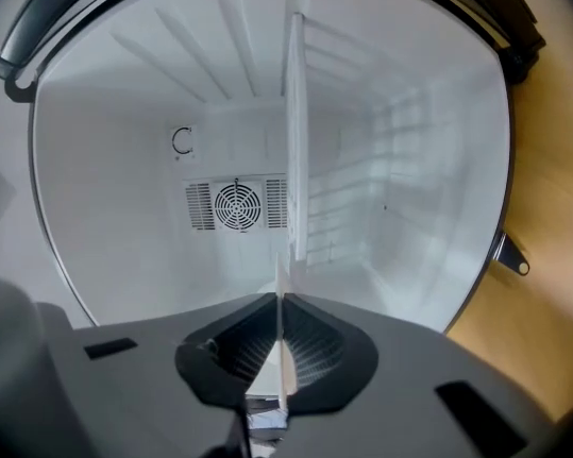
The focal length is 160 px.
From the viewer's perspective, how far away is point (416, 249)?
184 mm

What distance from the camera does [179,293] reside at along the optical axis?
0.870 feet

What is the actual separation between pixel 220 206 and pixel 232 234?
0.185 ft

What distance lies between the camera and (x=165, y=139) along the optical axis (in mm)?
208

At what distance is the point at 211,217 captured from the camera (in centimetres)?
27.1

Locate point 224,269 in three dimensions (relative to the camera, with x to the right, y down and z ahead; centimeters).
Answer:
(-12.6, 8.4, 31.6)

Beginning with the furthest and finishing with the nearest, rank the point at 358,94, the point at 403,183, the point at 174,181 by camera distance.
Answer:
the point at 174,181
the point at 403,183
the point at 358,94

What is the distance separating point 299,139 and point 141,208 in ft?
0.79

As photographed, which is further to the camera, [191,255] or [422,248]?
[191,255]

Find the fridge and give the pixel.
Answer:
(129,211)

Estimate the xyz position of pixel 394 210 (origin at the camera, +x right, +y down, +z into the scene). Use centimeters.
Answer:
(16.9, -2.6, 22.4)

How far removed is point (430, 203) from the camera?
0.16m

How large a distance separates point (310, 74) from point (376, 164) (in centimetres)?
17.9

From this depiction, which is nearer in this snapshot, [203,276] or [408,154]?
[408,154]

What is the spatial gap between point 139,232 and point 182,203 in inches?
3.70

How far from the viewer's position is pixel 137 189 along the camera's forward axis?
0.17 metres

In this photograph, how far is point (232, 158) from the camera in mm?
235

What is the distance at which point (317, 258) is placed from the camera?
0.31 m

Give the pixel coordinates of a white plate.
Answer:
[295, 158]
